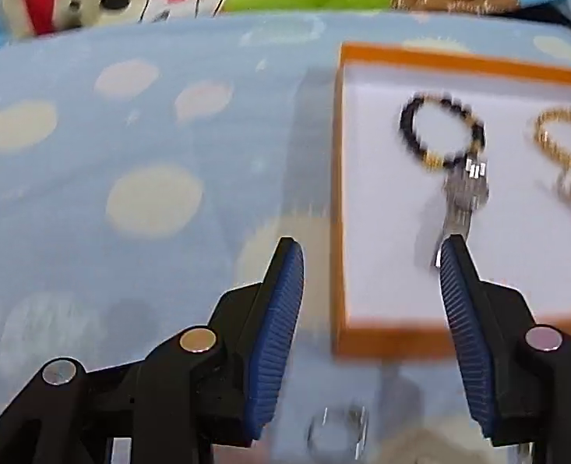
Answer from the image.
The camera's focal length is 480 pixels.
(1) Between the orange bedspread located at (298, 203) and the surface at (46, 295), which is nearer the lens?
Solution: I can't see the orange bedspread here.
